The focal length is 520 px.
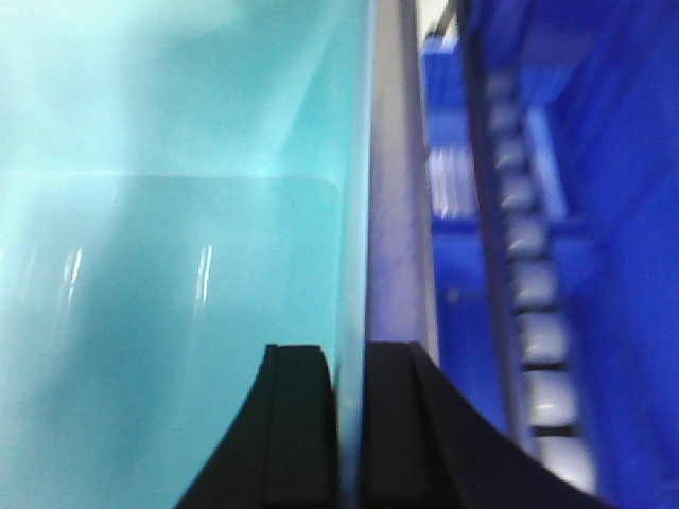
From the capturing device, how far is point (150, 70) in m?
0.233

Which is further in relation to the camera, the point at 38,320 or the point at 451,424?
the point at 38,320

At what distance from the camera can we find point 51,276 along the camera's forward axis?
0.230 metres

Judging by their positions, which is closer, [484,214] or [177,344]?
[177,344]

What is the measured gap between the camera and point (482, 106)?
0.419 meters

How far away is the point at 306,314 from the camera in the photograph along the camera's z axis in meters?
0.235

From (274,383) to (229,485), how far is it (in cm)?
2.7

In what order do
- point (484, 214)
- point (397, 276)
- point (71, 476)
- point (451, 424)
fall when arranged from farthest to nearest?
point (484, 214) → point (397, 276) → point (71, 476) → point (451, 424)

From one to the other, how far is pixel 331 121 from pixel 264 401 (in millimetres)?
180

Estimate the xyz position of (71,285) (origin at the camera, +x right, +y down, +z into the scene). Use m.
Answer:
(-0.113, 0.021, 0.227)

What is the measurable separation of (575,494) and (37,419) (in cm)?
21.6

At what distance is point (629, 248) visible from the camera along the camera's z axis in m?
0.328

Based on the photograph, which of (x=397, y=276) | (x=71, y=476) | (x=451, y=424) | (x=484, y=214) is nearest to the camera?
(x=451, y=424)

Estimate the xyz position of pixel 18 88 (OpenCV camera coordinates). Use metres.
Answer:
(-0.143, -0.066, 0.239)

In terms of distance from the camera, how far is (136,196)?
0.799ft

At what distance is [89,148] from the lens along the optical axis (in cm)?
24.4

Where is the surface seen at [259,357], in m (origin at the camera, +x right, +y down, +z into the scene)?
(-0.034, 0.052, 0.226)

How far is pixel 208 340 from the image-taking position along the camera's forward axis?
22.0cm

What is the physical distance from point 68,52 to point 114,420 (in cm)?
15.6

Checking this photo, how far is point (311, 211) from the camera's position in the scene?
0.847 feet

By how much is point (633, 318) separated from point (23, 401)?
13.03 inches

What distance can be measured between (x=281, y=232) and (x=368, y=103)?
0.102 meters
